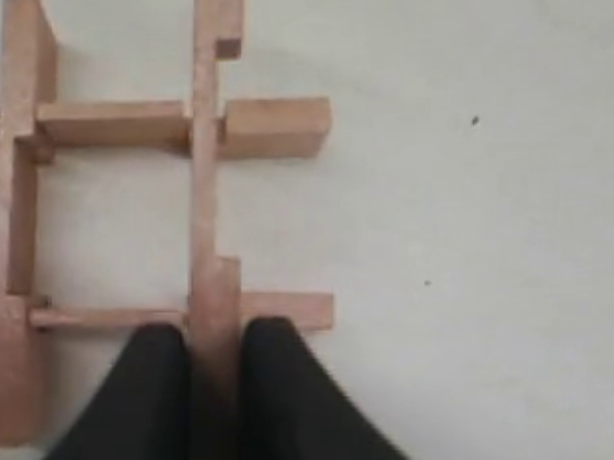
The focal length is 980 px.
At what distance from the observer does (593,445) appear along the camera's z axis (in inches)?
7.42

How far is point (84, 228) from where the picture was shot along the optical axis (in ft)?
0.593

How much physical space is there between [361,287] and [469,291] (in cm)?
2.0

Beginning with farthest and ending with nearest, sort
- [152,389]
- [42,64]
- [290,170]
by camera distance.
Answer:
[290,170] > [42,64] > [152,389]

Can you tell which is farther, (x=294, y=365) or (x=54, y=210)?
(x=54, y=210)

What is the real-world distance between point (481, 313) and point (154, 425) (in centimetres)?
10.8

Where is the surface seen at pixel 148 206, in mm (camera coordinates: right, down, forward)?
(-30, -4, 183)

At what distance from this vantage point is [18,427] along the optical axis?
150 millimetres

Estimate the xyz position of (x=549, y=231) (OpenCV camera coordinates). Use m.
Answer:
(0.044, 0.000, 0.192)

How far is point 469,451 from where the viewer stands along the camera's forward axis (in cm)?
18.6

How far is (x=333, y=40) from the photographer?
0.190 meters

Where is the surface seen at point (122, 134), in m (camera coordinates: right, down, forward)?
(-0.033, -0.017, 0.173)

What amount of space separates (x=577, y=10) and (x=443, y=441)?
86mm

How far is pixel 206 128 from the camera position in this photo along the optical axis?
0.435 feet

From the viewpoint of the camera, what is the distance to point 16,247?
0.527 ft

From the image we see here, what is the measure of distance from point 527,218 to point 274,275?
0.049 metres

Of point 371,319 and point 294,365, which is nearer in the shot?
point 294,365

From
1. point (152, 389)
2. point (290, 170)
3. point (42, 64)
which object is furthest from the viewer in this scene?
point (290, 170)

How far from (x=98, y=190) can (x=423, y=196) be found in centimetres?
6.1

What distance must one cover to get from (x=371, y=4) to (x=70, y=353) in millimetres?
88

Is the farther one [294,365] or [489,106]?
[489,106]

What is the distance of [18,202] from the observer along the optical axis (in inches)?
6.35

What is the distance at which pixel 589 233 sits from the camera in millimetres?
193
